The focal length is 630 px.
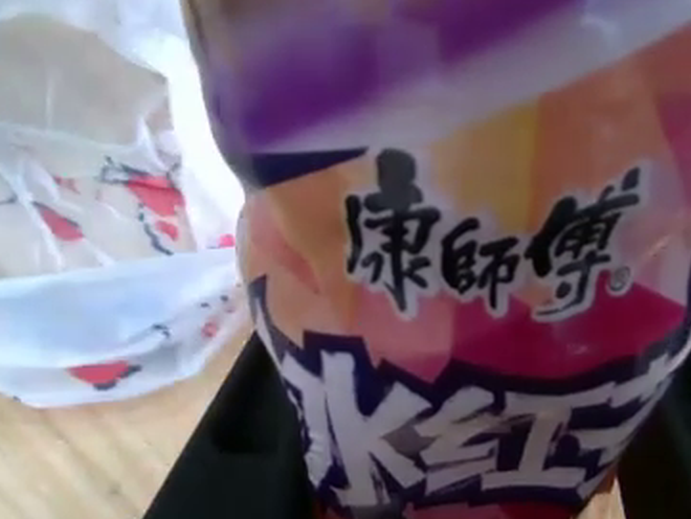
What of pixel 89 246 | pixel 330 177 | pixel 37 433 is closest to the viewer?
pixel 330 177

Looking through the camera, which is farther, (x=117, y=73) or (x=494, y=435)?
(x=117, y=73)

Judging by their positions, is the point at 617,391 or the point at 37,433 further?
the point at 37,433

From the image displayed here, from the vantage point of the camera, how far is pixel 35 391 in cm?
25.6

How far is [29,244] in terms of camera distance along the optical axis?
32.2cm

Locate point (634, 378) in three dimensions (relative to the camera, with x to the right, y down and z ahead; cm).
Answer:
(3.1, 1.3, 6.4)

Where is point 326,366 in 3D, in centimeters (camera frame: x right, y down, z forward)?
(-0.2, 1.1, 6.7)

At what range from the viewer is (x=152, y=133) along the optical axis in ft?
1.41

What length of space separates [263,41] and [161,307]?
0.822 ft

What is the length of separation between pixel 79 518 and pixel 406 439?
22.0 centimetres

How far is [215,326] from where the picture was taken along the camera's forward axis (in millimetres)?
317

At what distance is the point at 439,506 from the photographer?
74 millimetres

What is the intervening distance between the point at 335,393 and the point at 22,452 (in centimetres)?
22.8

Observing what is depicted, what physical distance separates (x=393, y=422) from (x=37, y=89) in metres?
0.41

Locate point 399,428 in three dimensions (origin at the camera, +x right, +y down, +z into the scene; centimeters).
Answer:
(0.6, 1.8, 6.8)

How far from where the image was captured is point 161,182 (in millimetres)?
415

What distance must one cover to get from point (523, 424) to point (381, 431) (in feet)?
0.05

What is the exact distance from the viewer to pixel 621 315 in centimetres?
5.9

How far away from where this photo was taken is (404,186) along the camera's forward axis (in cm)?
5.4

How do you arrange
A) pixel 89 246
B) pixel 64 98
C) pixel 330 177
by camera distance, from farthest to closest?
pixel 64 98, pixel 89 246, pixel 330 177

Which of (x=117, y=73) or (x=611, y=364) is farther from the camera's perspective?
(x=117, y=73)

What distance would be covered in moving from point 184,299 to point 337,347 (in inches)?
9.57

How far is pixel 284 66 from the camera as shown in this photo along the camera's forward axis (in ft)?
0.17
